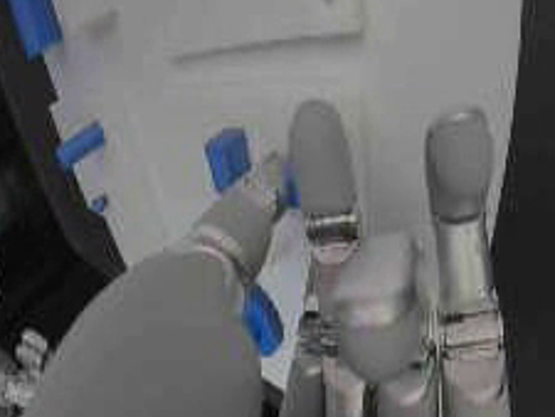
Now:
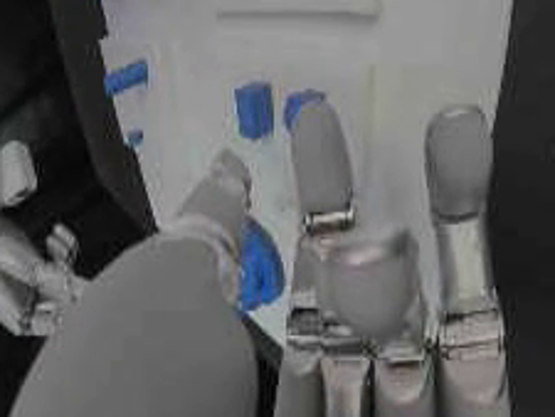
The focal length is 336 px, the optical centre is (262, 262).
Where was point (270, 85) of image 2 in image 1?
[244, 130]
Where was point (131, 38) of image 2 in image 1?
[82, 99]
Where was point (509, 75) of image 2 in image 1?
[523, 77]
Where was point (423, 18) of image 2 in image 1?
[418, 27]
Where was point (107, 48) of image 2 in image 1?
[58, 114]
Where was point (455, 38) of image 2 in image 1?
[458, 44]
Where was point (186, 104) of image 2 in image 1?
[150, 162]
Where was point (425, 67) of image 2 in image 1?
[426, 83]
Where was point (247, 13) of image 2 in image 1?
[207, 53]
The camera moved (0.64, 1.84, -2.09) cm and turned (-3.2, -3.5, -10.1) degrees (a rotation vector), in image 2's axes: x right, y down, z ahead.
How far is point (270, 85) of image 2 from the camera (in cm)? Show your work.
In image 1: (244, 130)
Lens distortion: too large to triangulate
Depth ≈ 18.4 cm
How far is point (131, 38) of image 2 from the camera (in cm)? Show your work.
In image 1: (82, 99)
Lens distortion: too large to triangulate
Depth ≈ 29.4 cm
